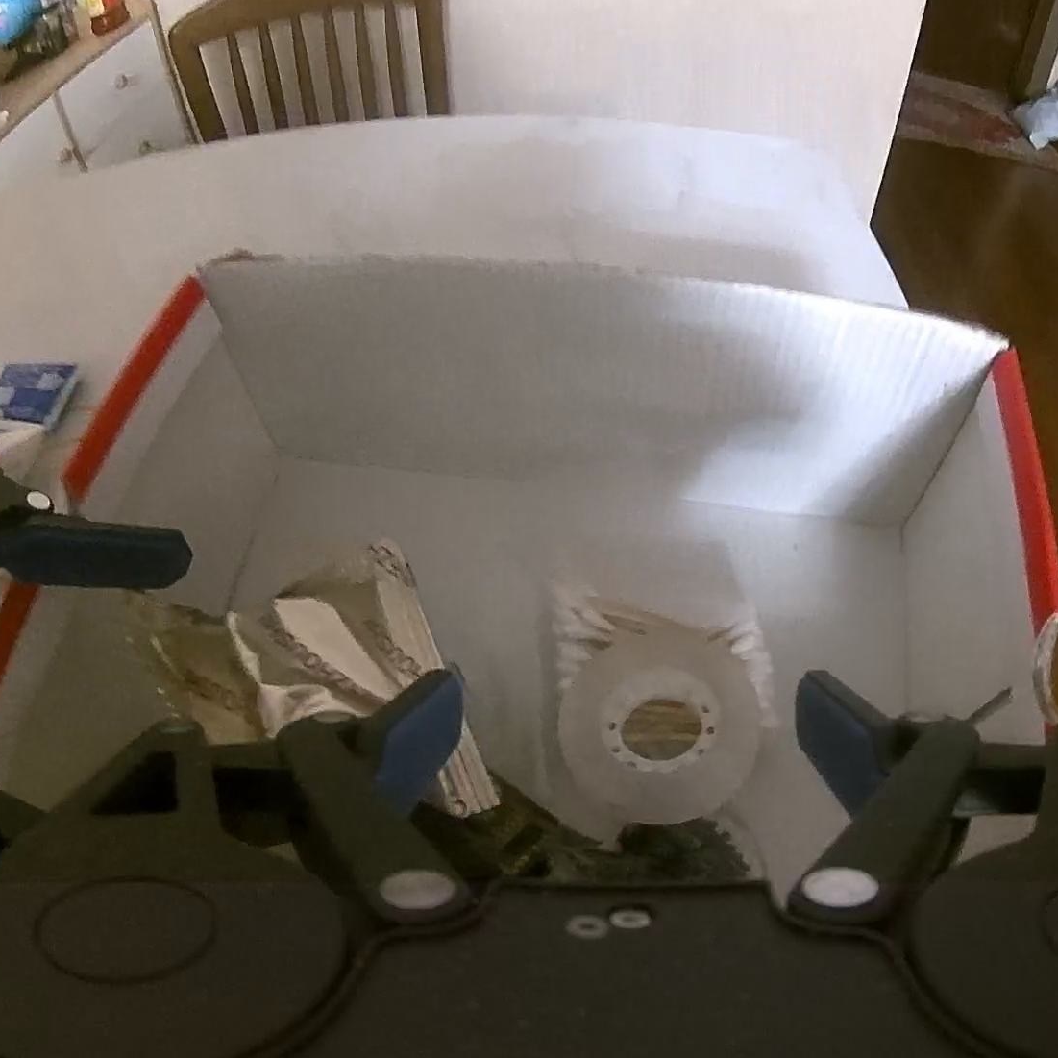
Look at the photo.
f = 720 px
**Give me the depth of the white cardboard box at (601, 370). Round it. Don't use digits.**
twenty-one centimetres

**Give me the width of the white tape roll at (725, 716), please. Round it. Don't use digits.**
six centimetres

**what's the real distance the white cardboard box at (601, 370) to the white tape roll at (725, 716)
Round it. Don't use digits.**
eleven centimetres

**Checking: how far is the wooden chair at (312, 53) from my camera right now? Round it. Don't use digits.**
eighty centimetres

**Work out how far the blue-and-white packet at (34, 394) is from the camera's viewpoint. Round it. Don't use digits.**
twenty-eight centimetres

